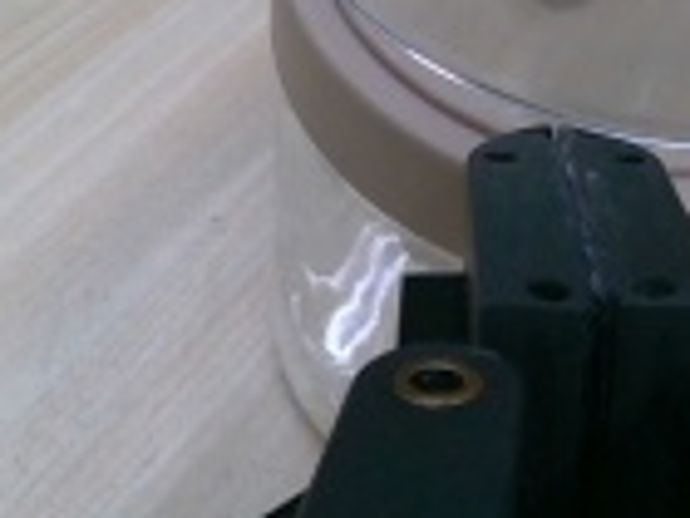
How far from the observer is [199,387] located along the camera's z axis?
0.196 metres

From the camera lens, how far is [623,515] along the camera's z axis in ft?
0.274

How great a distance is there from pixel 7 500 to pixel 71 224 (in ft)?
0.180

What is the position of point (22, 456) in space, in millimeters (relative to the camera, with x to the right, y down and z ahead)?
(-53, 33, 188)

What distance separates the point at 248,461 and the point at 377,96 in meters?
0.095

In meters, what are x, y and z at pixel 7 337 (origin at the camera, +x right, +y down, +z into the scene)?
(-0.059, 0.014, 0.200)

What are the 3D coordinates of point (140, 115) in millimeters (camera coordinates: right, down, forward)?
(-42, -30, 229)

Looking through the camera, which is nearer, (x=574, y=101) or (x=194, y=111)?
(x=574, y=101)

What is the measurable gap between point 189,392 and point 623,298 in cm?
12.6

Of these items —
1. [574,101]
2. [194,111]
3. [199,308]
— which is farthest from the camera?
[194,111]

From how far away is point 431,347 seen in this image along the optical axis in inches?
3.17

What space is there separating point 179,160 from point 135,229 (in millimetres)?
19

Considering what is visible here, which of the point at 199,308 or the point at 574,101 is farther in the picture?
the point at 199,308

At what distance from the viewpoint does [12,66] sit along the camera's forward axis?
23.5 cm

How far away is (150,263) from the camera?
20.9 cm

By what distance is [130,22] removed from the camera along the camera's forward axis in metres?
0.244

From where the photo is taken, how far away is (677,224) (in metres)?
0.091

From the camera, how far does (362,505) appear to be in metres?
0.065

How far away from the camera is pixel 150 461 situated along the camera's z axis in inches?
7.41

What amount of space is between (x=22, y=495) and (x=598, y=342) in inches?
5.02

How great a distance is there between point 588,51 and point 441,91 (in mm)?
16

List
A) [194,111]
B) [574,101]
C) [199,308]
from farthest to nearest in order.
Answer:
[194,111] > [199,308] > [574,101]
